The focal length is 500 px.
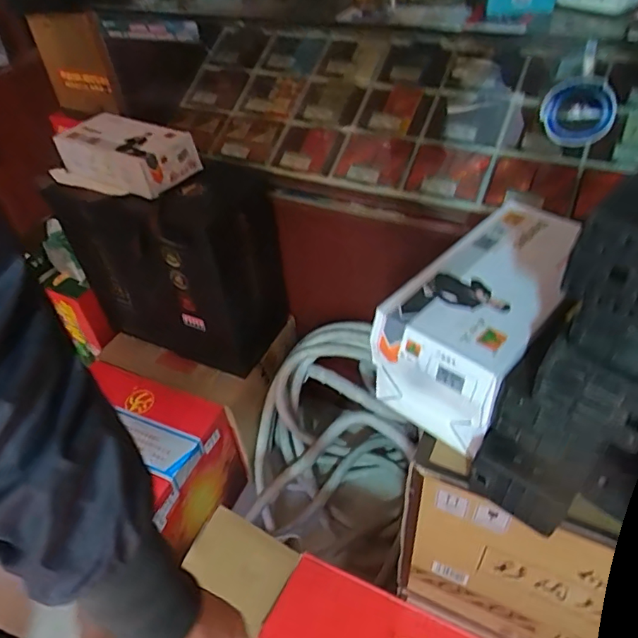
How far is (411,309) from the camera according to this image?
17.28 inches

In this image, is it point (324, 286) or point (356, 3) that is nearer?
point (356, 3)

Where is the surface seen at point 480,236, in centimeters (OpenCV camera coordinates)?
(16.3, -8.3, 50.7)

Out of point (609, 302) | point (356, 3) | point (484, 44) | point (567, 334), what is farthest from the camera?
point (484, 44)

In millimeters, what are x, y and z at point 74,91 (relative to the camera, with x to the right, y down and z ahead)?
(-500, -466, 1031)

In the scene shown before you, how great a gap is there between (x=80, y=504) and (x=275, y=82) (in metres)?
0.884

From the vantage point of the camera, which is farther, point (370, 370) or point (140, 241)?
point (370, 370)

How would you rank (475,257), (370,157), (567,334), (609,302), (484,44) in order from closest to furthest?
1. (609,302)
2. (567,334)
3. (475,257)
4. (484,44)
5. (370,157)

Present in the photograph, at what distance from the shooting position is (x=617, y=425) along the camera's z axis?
1.085 ft

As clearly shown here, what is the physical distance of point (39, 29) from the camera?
98.3cm

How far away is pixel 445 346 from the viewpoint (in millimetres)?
409

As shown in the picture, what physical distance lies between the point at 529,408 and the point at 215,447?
29.18 inches

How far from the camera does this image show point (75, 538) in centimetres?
29.6

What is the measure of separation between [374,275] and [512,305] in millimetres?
492

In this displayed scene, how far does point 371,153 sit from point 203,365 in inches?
21.09

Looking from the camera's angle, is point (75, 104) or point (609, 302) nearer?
point (609, 302)

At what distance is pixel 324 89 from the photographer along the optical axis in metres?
0.957

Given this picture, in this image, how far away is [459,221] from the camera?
794 millimetres

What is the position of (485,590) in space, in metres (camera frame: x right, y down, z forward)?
(0.190, 0.308, 0.572)

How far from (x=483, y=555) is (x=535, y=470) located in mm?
172

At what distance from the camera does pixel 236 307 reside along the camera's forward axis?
884mm

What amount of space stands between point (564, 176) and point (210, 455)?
2.608ft

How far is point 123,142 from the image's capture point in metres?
0.832
